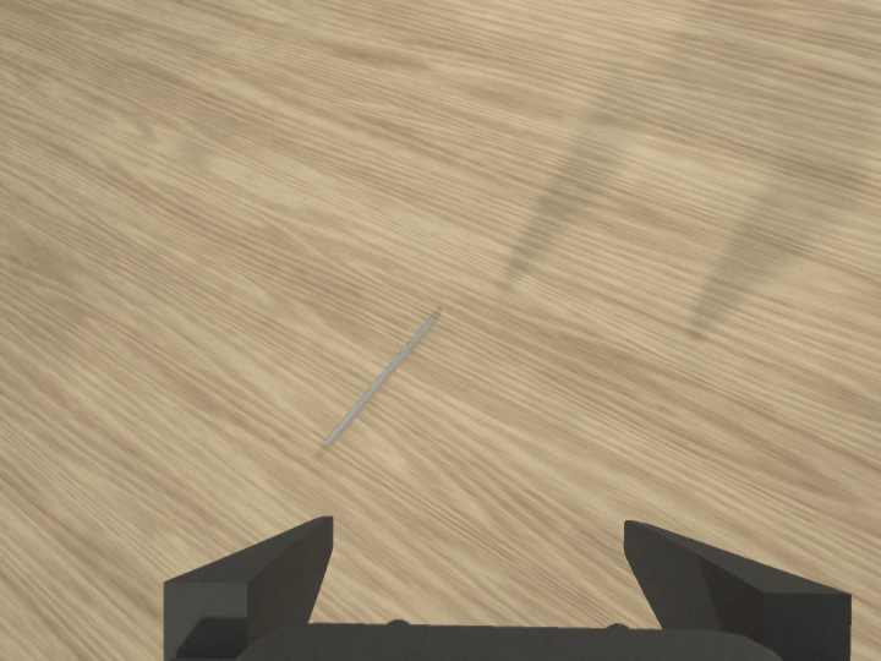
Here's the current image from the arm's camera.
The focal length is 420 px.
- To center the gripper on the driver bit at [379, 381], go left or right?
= left
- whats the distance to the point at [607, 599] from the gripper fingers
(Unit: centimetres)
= 7.1
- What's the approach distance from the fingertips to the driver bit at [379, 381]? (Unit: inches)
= 2.6
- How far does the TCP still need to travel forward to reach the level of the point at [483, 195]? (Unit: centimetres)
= 9.0
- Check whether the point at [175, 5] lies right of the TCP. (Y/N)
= N
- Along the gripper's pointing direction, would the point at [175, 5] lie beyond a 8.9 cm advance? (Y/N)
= Y
